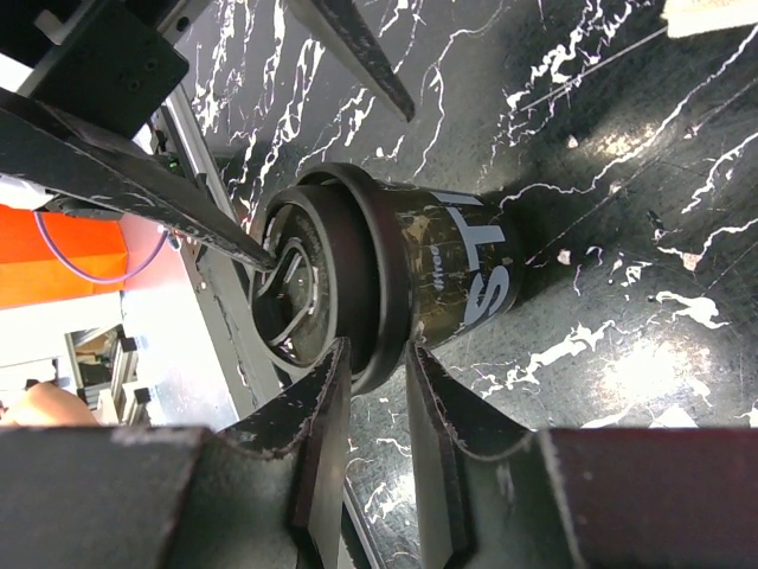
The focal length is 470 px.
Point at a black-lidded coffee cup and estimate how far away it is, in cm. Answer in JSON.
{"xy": [387, 263], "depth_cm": 14.8}
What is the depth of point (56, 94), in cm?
14.8
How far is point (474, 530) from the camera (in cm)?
6.0
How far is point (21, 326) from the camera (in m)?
0.861
